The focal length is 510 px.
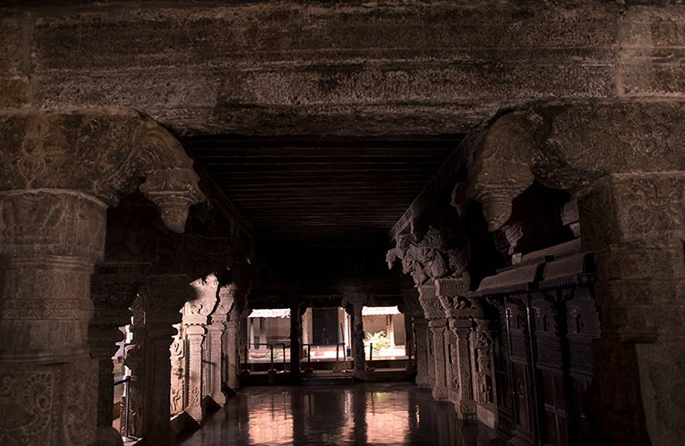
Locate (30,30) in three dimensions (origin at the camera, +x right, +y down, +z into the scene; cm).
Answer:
(-147, -91, 238)

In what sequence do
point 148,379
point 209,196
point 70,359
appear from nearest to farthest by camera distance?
point 70,359
point 209,196
point 148,379

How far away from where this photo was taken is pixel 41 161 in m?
2.28

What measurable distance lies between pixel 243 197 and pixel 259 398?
17.2ft

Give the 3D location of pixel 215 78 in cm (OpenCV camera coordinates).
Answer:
(-59, -68, 237)

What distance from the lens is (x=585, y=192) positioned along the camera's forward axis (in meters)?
2.57

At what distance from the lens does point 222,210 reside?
5585 mm

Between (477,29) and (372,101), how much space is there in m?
0.60

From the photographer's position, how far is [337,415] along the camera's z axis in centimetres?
760

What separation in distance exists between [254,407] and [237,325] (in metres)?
1.83

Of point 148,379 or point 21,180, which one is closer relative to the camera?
point 21,180

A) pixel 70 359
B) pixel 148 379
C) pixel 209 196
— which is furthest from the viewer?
pixel 148 379

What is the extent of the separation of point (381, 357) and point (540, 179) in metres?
13.0

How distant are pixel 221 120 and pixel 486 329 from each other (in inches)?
196

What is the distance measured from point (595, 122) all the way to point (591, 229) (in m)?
0.52

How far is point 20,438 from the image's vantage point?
2.04 metres

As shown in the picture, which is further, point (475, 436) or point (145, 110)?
point (475, 436)

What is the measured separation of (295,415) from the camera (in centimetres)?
770

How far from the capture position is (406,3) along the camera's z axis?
7.76 feet

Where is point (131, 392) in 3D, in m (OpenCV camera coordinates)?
(-2.36, 1.89, 5.64)

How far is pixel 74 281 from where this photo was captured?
2.28 meters

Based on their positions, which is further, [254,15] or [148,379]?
[148,379]

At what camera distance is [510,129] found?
243 cm
